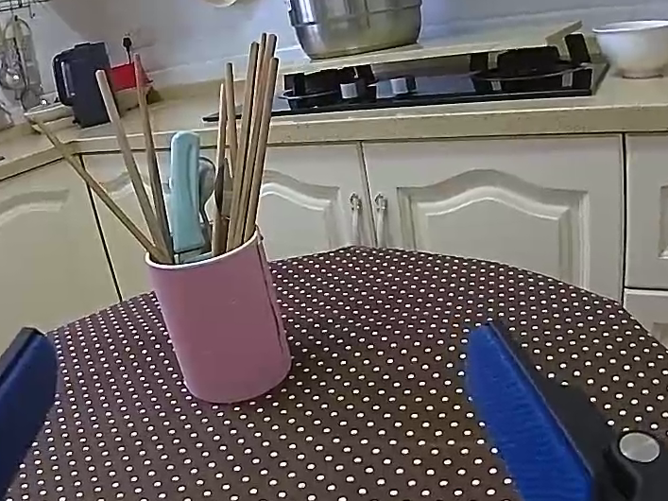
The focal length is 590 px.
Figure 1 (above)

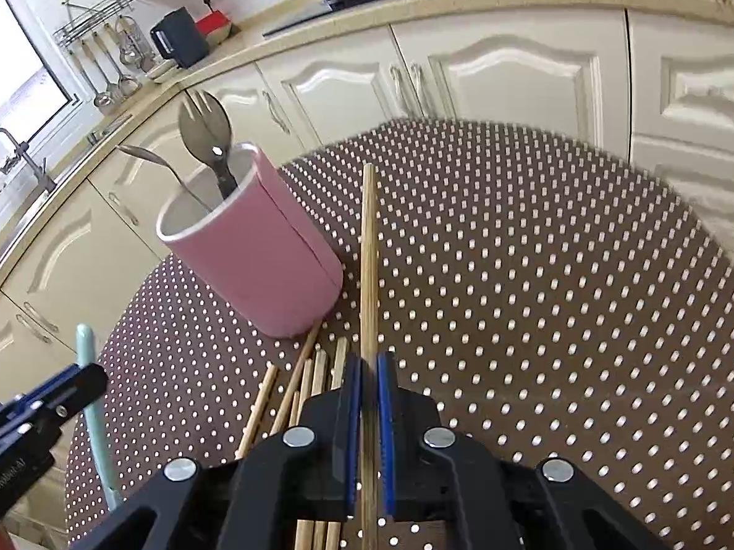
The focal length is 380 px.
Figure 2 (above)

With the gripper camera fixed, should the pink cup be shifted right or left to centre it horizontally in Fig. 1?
right

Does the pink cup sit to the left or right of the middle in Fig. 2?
left

